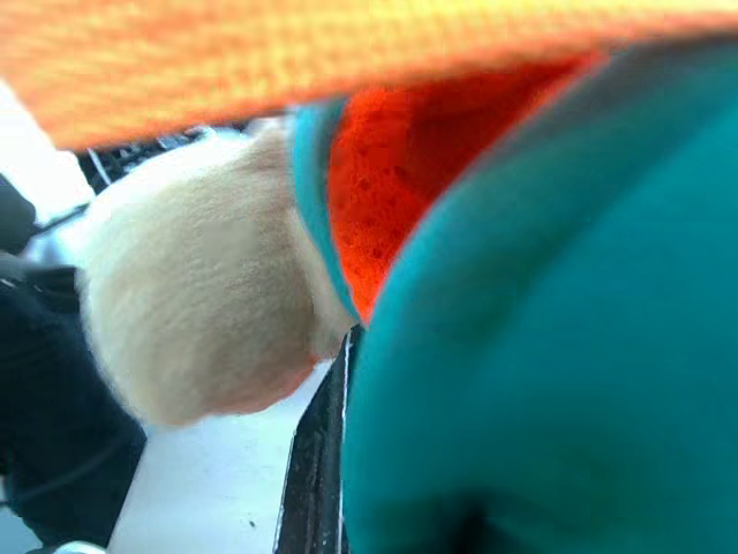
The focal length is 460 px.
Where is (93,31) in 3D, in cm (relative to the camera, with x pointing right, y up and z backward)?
(-3.7, 3.4, -6.2)

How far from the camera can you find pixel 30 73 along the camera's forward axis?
0.216ft

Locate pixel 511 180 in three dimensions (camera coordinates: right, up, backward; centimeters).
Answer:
(1.8, 1.2, -5.6)

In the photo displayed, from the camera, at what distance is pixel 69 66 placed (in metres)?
0.064

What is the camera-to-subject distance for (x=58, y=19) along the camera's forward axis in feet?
0.204

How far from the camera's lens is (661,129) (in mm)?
51

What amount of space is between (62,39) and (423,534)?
8.5 centimetres

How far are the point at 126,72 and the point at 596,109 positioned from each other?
0.202ft

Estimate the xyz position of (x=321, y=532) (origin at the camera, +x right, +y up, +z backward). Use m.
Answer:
(-0.006, -0.035, -0.062)

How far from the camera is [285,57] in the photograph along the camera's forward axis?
56 mm

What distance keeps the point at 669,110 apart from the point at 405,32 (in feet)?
0.102

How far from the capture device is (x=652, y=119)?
0.166 feet

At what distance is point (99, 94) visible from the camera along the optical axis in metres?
0.064

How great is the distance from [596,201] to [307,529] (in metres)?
0.058

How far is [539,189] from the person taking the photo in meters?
0.054

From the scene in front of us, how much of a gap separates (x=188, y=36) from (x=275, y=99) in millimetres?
15

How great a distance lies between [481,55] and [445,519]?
5.8cm

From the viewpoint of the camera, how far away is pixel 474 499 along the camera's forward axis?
0.198ft
